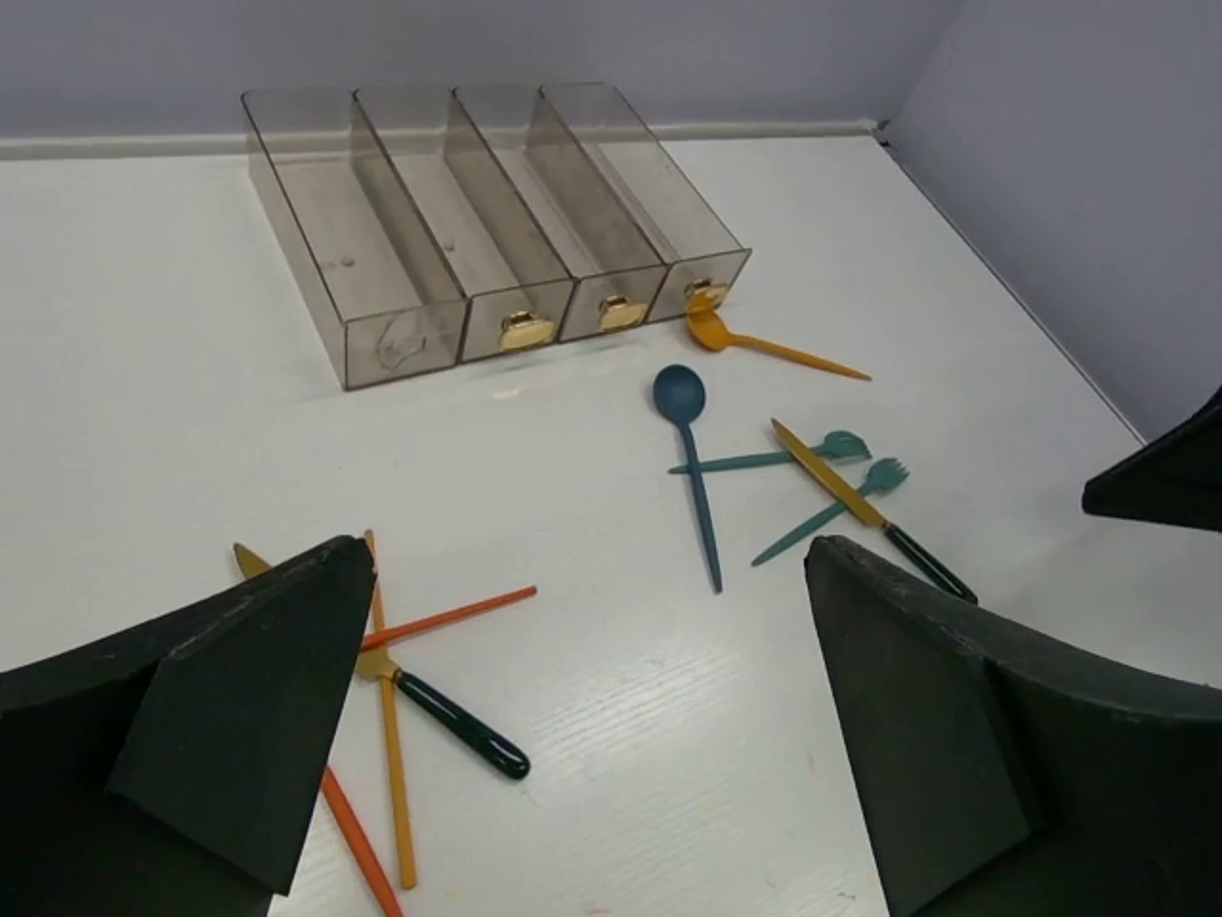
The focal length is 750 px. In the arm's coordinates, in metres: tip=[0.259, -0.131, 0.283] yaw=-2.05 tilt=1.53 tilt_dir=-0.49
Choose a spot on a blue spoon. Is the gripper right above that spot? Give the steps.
Blue spoon: pixel (676, 386)
Going straight down, the gripper lands at: (447, 826)
Error right in the picture: about 0.127 m
Error up in the picture: about 0.298 m
Picture right, in the arm's axes = (cos(yaw), sin(yaw)) = (cos(-2.05), sin(-2.05)) = (-0.461, -0.887)
Picture up, in the arm's axes = (-sin(yaw), cos(yaw)) = (0.887, -0.461)
Move = error right * picture right + error up * picture up = 0.127 * (-0.461, -0.887) + 0.298 * (0.887, -0.461) = (0.206, -0.250) m
Goal = tip + move = (0.259, -0.131) + (0.206, -0.250) = (0.465, -0.381) m
Length of the move = sqrt(0.206^2 + (-0.250)^2) = 0.324 m
Lined up (within 0.02 m)? 0.324 >= 0.02, so no
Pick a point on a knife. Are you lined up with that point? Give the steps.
Knife: pixel (795, 447)
Going straight down, the gripper lands at: (447, 826)
Error right in the picture: about 0.224 m
Error up in the picture: about 0.270 m
Picture right, in the arm's axes = (cos(yaw), sin(yaw)) = (cos(-2.05), sin(-2.05)) = (-0.461, -0.887)
Picture up, in the arm's axes = (-sin(yaw), cos(yaw)) = (0.887, -0.461)
Move = error right * picture right + error up * picture up = 0.224 * (-0.461, -0.887) + 0.270 * (0.887, -0.461) = (0.136, -0.323) m
Goal = tip + move = (0.259, -0.131) + (0.136, -0.323) = (0.395, -0.454) m
Length of the move = sqrt(0.136^2 + (-0.323)^2) = 0.350 m
Lined up (within 0.02 m)? 0.350 >= 0.02, so no
